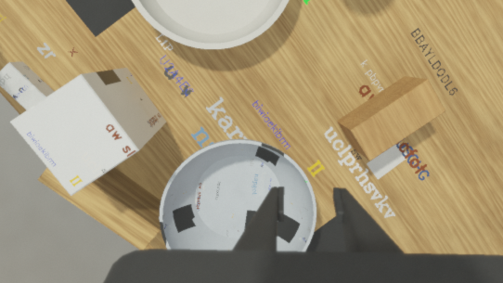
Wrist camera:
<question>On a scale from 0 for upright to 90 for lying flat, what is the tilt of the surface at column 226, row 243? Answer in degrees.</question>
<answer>39</answer>
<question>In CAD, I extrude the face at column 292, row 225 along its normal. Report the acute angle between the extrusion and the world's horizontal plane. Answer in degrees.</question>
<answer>29</answer>
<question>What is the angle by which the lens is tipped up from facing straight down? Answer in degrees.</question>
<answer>12</answer>
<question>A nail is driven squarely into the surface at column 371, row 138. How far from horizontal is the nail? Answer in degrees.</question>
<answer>90</answer>
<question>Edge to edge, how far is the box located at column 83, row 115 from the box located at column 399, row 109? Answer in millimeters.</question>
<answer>151</answer>
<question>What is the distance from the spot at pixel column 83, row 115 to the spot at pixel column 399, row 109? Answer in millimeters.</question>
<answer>232</answer>
